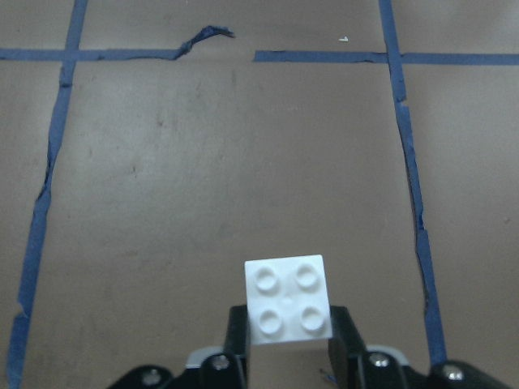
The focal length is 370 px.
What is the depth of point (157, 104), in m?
0.264
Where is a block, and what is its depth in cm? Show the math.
Position in the image: (287, 295)
Edge pixels: (284, 257), (291, 340)
Size in pixels = sqrt((291 - 284)^2 + (340 - 257)^2) = 83 px
Physical size: about 3.1 cm
Depth = focal length * physical size / size in pixels = 370 * 3.1 / 83 = 13.8 cm
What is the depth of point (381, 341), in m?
0.215
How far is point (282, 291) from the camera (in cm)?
14.5
